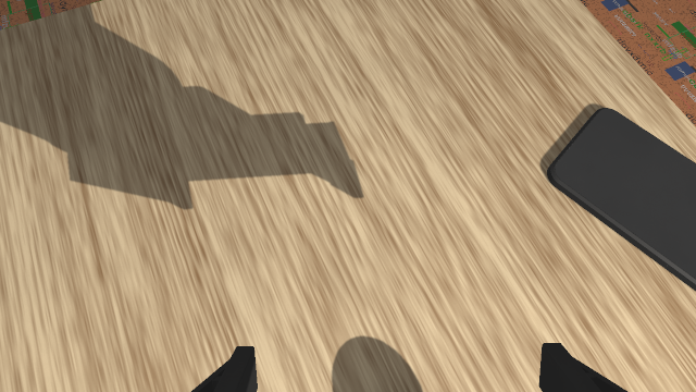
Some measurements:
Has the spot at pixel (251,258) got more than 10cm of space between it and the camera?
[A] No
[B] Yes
B
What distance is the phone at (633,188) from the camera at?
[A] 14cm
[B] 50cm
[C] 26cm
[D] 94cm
C
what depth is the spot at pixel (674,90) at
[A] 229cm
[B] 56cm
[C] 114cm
C
